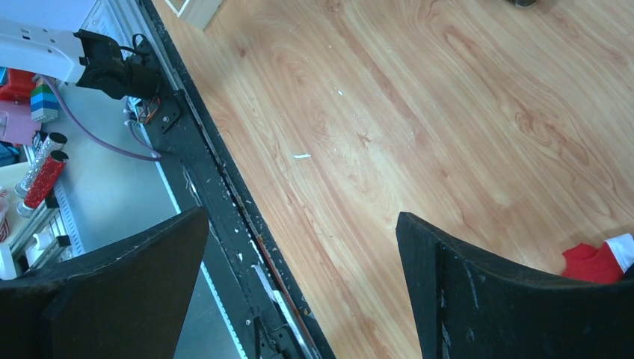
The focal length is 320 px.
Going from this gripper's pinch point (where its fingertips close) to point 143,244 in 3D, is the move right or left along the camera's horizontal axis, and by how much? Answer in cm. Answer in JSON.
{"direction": "left", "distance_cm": 4.8}

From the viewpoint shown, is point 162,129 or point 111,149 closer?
point 162,129

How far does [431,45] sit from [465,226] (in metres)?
0.222

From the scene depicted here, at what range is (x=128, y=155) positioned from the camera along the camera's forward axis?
678mm

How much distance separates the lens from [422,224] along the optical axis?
11.9cm

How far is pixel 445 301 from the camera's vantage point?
93 millimetres

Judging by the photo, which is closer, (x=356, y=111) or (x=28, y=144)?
(x=356, y=111)

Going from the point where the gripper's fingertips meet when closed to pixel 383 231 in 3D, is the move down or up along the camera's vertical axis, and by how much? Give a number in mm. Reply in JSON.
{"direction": "down", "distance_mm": 52}

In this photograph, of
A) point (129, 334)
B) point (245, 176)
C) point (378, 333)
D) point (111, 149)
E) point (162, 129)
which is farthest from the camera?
point (111, 149)

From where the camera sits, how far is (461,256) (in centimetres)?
8.7

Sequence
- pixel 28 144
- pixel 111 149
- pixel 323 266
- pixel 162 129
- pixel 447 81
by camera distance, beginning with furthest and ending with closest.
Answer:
1. pixel 28 144
2. pixel 111 149
3. pixel 162 129
4. pixel 323 266
5. pixel 447 81

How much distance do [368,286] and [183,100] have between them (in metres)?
0.464

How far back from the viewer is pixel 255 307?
1.683 ft

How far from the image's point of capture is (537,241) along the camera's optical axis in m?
0.337

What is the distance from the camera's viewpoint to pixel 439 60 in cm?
38.4

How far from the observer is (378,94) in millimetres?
421

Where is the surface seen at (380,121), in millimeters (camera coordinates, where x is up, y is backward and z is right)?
(73, -420, 87)

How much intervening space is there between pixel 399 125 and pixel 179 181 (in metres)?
0.415

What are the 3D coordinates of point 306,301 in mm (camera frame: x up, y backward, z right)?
(-184, -476, -11)

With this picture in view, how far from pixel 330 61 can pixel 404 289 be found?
0.323 meters

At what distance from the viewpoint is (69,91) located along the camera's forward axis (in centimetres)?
80.3

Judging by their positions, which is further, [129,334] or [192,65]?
[192,65]

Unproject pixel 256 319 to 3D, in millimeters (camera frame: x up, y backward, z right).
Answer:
(-222, -500, -89)

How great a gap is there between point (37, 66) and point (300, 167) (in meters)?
0.404

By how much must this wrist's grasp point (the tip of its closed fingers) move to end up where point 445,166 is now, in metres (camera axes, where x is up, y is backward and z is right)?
(0.031, -0.232, 0.164)

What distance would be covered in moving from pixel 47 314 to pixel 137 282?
0.030 metres

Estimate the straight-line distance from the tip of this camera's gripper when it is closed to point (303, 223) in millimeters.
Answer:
328
